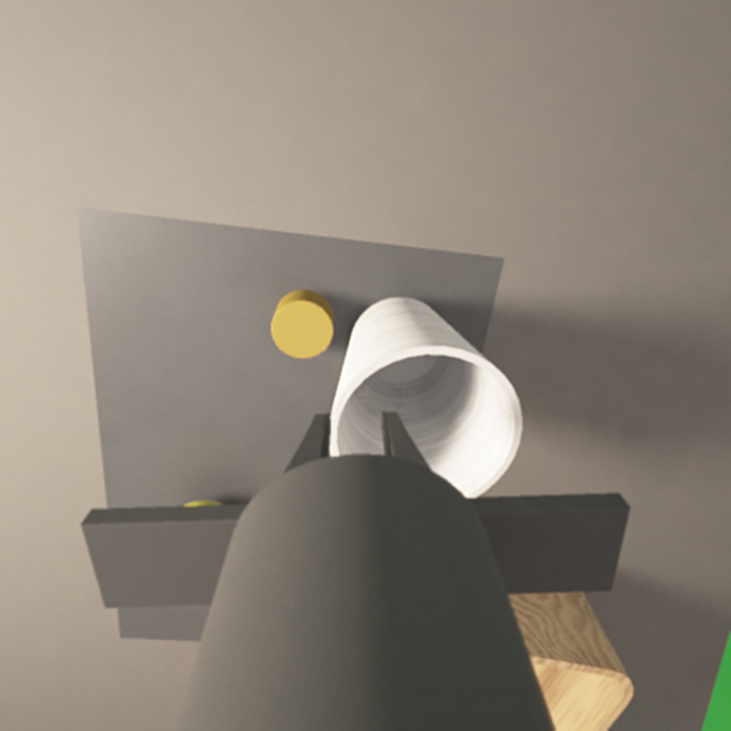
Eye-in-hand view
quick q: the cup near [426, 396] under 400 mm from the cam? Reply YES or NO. YES
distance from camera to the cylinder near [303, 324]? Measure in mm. 256 mm
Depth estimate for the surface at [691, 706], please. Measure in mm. 439 mm
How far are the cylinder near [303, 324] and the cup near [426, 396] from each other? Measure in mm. 76 mm
